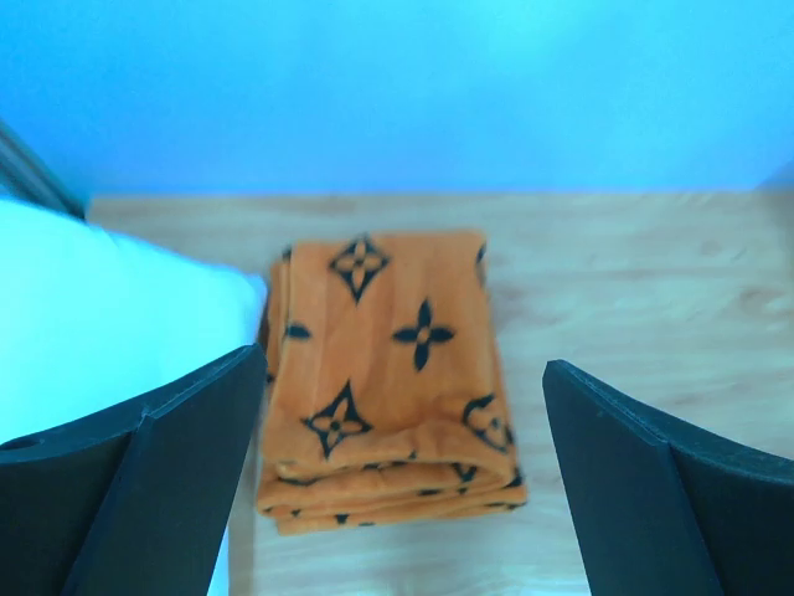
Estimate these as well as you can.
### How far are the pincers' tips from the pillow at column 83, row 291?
26.0 cm

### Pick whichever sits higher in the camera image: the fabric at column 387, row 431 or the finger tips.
the finger tips

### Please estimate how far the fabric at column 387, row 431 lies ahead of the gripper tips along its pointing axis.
9.2 cm

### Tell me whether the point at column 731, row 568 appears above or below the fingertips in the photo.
below

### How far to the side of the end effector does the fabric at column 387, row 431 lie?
1.5 cm to the left

